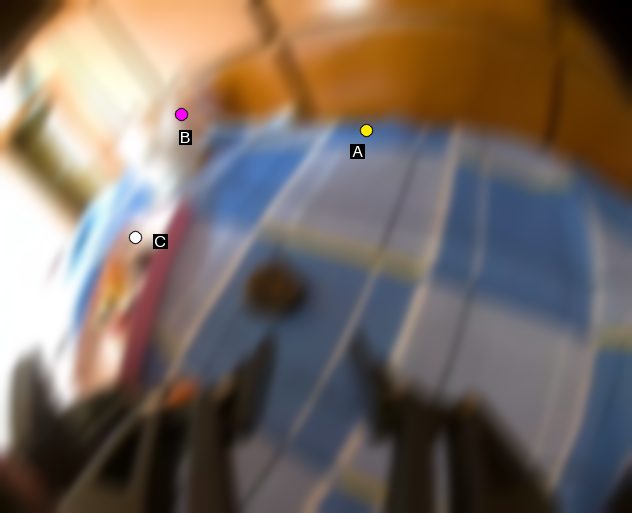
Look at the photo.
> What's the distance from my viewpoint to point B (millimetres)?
301
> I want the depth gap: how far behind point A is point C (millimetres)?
83
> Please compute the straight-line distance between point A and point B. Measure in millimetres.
307
